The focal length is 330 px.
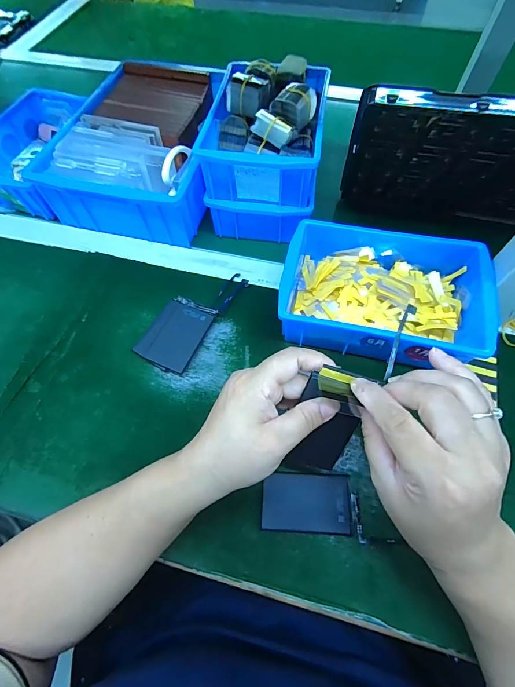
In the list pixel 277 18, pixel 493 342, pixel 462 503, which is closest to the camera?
pixel 462 503

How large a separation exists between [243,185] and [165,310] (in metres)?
0.168

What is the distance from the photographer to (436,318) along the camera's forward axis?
340mm

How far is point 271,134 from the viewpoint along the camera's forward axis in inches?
13.80

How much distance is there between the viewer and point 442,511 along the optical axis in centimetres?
16.5

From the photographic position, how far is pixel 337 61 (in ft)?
2.425

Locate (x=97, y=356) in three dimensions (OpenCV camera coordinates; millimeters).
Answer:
(-178, 14, 362)

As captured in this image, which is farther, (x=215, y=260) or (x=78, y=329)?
(x=215, y=260)

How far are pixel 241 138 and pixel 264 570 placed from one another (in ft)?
1.451

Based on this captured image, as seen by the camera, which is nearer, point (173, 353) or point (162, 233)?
point (173, 353)

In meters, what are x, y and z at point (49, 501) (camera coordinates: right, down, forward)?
(-0.190, 0.144, 0.297)

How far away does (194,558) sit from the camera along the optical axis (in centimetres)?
27.3

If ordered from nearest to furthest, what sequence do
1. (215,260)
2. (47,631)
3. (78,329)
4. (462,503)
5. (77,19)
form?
1. (462,503)
2. (47,631)
3. (78,329)
4. (215,260)
5. (77,19)

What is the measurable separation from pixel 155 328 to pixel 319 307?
0.607 ft

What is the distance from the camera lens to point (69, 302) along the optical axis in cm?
39.6

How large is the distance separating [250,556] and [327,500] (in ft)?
0.263

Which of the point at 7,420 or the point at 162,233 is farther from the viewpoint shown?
the point at 162,233

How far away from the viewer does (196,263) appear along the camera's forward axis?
16.73 inches

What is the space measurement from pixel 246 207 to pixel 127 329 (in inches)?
7.99

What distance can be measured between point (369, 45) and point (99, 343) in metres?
0.847

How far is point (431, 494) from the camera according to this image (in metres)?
0.165

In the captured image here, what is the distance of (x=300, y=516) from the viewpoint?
0.285 m

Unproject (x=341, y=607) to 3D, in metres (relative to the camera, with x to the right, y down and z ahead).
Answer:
(0.066, 0.209, 0.257)
